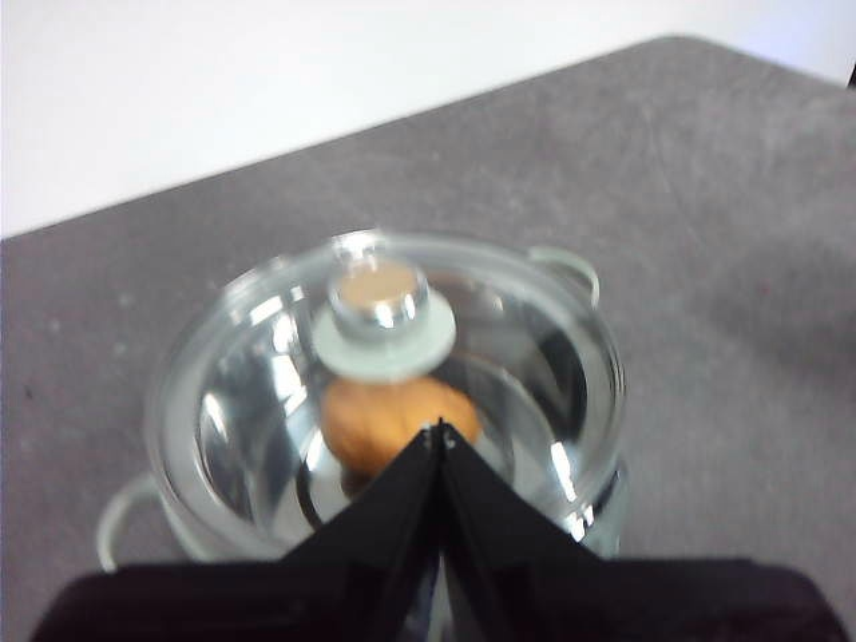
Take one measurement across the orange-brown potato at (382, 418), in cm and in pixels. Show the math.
Physical span ~ 9.0 cm
Opposite edges: (325, 438), (460, 392)
Span in pixels = sqrt((460 - 325)**2 + (438 - 392)**2) = 143 px
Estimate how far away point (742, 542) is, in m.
0.377
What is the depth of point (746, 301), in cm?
53.6
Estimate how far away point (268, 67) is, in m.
0.723
